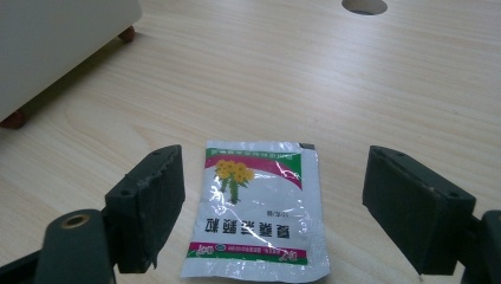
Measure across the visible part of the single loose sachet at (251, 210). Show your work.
True size ≈ 6.7 cm
Opposite edges: (199, 208), (322, 213)
Apparent size = √((322 - 199)² + (213 - 208)²) = 123 px
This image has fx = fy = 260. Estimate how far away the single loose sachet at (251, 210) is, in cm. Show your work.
Depth = focal length · true size / apparent size = 260 · 6.7 / 123 = 14.2 cm
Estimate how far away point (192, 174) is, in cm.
16.0
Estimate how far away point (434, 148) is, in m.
0.168
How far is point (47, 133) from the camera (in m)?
0.183
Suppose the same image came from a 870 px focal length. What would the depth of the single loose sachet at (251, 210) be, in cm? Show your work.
Depth = focal length · true size / apparent size = 870 · 6.7 / 123 = 47.4 cm
